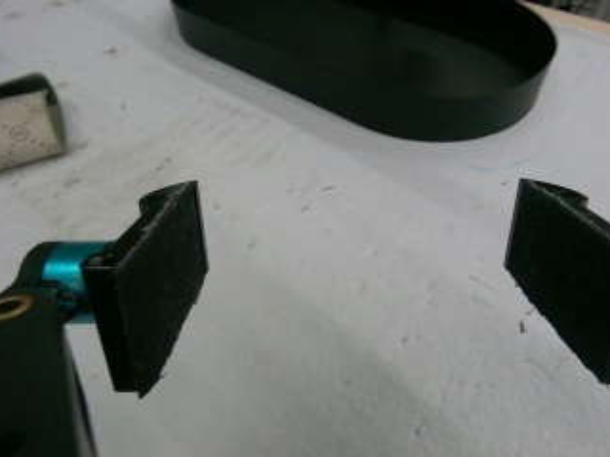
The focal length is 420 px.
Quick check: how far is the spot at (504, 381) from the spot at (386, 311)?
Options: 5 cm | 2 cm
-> 5 cm
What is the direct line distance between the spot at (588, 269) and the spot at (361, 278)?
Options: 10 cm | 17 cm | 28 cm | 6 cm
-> 10 cm
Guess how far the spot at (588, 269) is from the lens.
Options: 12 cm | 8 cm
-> 8 cm
